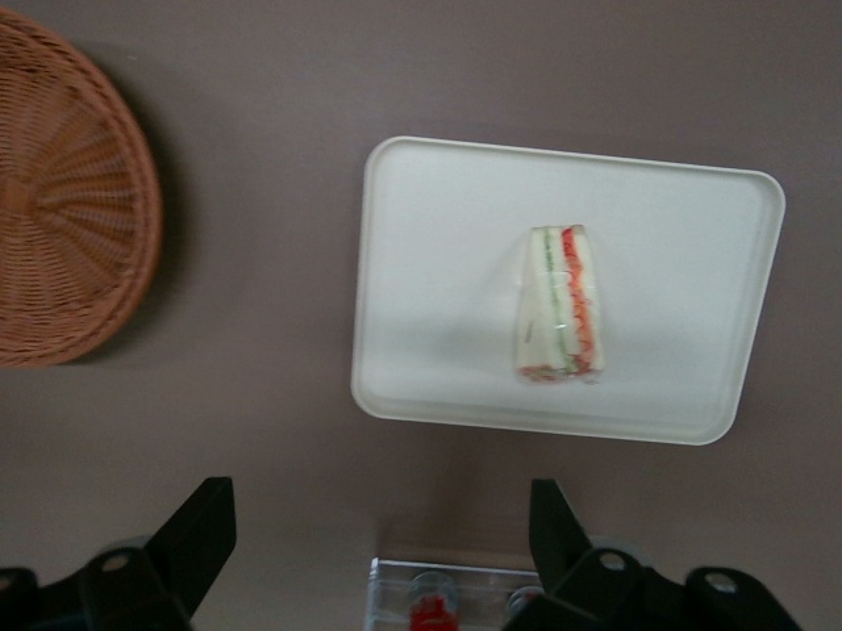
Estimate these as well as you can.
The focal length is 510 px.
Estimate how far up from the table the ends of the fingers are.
I'd estimate 13.1 inches.
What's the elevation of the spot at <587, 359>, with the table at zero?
It's 1.9 inches up.
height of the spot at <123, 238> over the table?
Its height is 0.6 inches.
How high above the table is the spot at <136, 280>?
It's 2.1 inches up.
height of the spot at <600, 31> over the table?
Its height is 0.0 inches.
